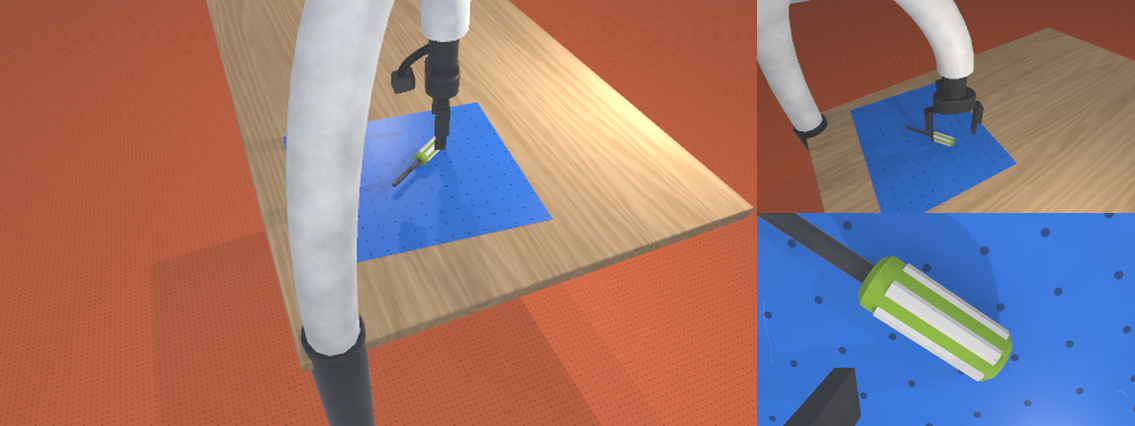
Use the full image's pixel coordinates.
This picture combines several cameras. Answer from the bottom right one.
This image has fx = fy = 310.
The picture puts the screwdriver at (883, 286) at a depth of 0.123 m.
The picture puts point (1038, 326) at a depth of 0.148 m.
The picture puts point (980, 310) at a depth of 0.148 m.
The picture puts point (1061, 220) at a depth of 0.130 m.
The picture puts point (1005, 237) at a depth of 0.135 m.
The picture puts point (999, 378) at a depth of 0.160 m.
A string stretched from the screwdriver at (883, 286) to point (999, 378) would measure 0.078 m.
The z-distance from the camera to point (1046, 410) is 0.163 m.
